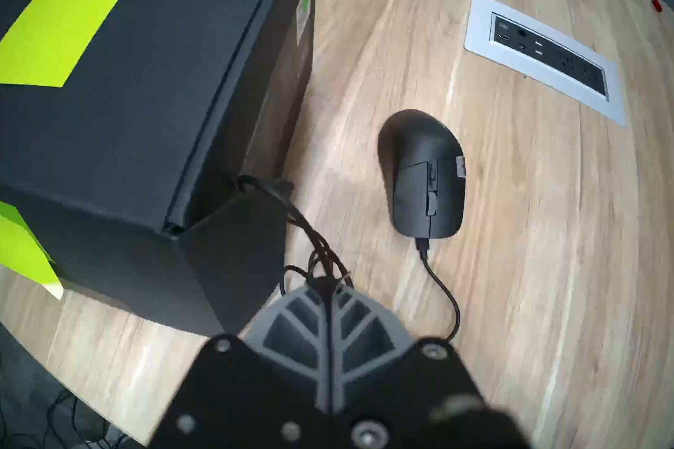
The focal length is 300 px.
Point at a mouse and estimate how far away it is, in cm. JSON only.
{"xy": [420, 175], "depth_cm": 23.9}
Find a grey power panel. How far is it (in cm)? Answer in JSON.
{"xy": [548, 58], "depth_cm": 34.3}
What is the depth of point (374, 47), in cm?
32.2
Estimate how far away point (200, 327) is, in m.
0.195
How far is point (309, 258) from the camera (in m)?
0.251
